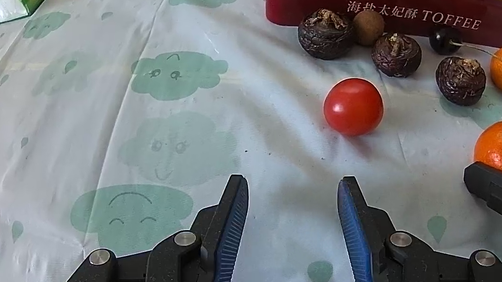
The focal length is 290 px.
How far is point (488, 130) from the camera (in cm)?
14.0
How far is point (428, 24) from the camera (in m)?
0.211
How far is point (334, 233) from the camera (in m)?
0.125
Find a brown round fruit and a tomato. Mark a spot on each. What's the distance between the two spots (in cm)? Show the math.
Brown round fruit: pixel (461, 80), depth ≈ 16.6 cm
Tomato: pixel (354, 108), depth ≈ 14.2 cm
Difference in the image plane ≈ 8.2 cm
Depth difference = 16.6 - 14.2 = 2.4 cm
Total distance = sqrt(difference in the image plane^2 + depth difference^2) = sqrt(8.2^2 + 2.4^2) = 8.5 cm
